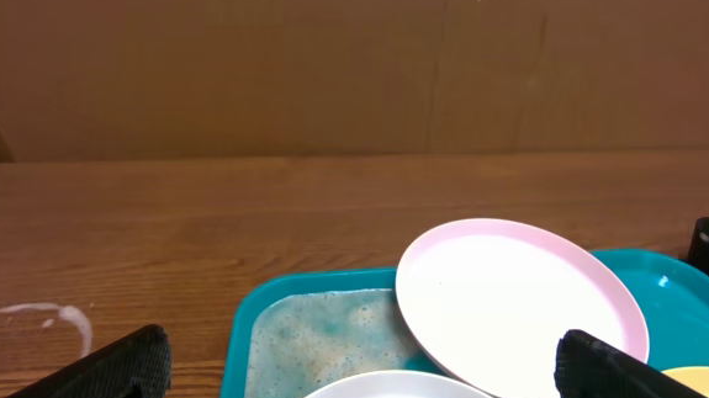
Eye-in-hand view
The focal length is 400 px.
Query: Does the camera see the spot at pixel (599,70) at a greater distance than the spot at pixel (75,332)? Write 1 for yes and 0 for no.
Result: 1
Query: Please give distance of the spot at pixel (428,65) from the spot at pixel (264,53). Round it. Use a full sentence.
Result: A straight line from the spot at pixel (428,65) to the spot at pixel (264,53) would be 23 cm long.
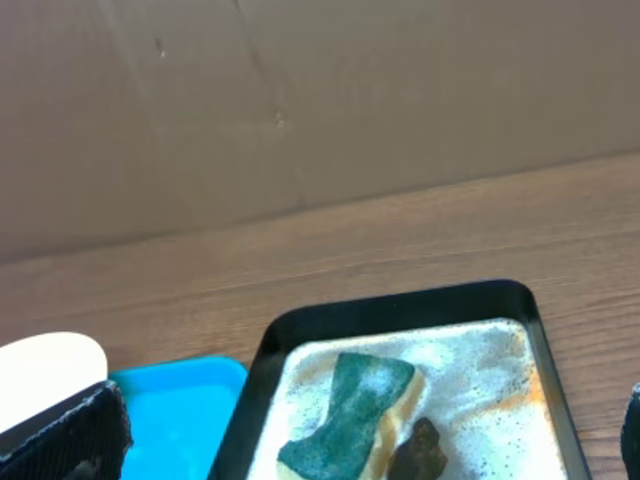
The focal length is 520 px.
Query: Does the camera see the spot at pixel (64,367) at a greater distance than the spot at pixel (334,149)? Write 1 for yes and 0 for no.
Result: 0
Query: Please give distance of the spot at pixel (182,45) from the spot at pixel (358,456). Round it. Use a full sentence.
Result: A straight line from the spot at pixel (182,45) to the spot at pixel (358,456) would be 48 cm long.
